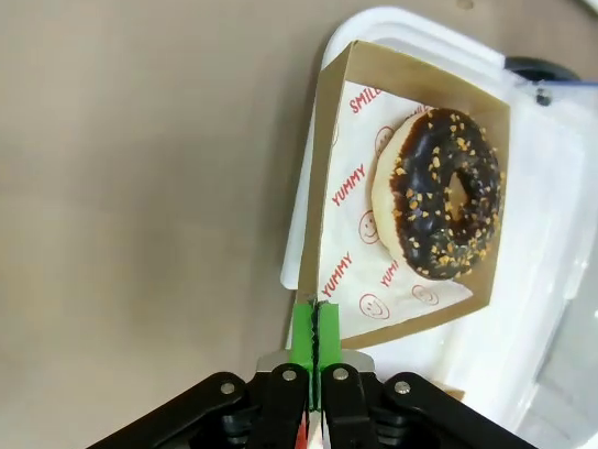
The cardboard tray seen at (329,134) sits 15.0 cm from the camera.
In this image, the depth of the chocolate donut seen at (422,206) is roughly 17.3 cm.
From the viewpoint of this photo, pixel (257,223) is 25.1 cm away.
